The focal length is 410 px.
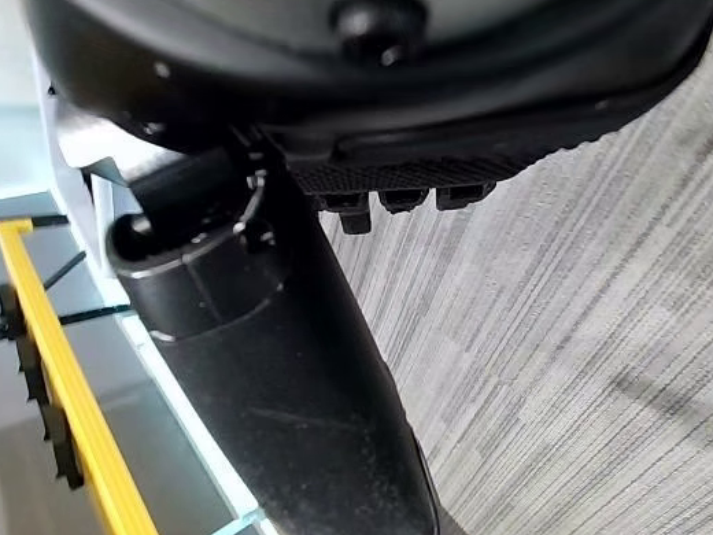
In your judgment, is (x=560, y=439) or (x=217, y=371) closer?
(x=217, y=371)

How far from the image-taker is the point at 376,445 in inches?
3.28

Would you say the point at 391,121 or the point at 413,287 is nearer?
the point at 391,121

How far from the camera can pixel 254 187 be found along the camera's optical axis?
0.215 feet

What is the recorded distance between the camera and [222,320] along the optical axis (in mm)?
68

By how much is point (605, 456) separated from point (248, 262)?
771 millimetres

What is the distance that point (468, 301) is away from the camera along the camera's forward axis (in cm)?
77.7

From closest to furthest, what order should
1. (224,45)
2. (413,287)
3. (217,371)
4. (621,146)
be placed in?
(224,45), (217,371), (621,146), (413,287)

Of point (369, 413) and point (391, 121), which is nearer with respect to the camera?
point (391, 121)

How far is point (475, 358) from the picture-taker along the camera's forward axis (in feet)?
2.59

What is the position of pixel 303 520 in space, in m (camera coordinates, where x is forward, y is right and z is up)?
(0.085, -0.011, -0.055)

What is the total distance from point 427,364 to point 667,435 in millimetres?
422

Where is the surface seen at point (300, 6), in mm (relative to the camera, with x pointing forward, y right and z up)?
(46, -6, 28)

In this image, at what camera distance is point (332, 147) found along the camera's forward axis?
6.4cm

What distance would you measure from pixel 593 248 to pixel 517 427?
0.35m

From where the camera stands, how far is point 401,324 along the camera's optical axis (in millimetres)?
916

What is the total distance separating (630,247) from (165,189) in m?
0.65

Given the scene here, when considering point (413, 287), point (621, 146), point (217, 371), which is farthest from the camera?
point (413, 287)

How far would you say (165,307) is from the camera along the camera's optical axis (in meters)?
0.07

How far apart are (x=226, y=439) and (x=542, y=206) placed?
66.1 centimetres

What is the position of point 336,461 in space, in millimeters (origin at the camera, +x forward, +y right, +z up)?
(80, -4, -39)

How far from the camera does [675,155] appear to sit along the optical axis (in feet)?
1.70

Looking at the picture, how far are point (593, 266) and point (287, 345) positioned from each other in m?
0.64
